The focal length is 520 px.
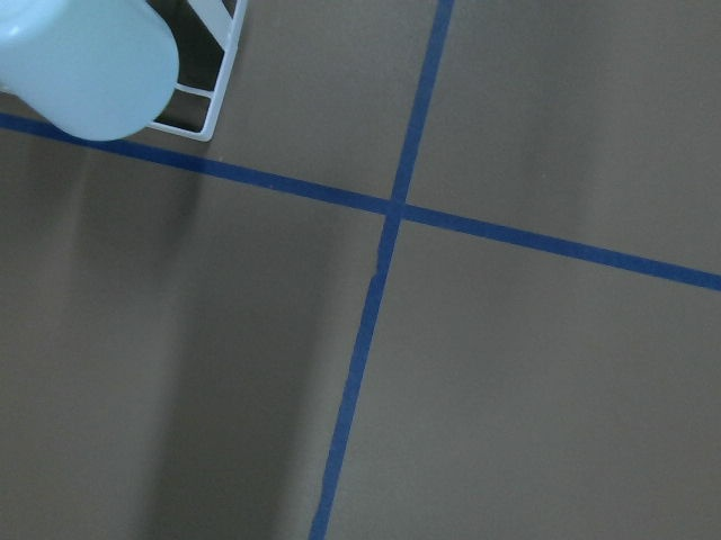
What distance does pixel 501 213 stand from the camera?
32.8cm

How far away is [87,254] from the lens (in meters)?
0.336

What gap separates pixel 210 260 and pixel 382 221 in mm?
113

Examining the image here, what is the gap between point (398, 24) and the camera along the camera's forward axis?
13.01 inches

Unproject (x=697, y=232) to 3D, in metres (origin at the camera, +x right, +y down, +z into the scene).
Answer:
(0.209, -0.022, 0.324)

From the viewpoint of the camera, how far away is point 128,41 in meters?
0.216

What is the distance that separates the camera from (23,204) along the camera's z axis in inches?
13.31

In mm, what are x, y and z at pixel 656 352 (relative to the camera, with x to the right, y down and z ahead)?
(184, 53, 325)

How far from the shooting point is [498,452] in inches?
12.91

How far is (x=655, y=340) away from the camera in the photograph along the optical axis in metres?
0.325

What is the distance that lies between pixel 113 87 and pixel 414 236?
0.185 metres

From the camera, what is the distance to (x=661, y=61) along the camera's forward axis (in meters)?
0.325

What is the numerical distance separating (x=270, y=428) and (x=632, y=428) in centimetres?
22.7

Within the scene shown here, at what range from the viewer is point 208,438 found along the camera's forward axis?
0.333 metres

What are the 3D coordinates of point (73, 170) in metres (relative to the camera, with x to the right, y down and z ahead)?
(-0.187, -0.064, 0.337)

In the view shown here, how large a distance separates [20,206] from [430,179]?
266mm

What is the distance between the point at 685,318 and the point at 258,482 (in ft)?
0.944

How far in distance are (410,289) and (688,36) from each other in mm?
236
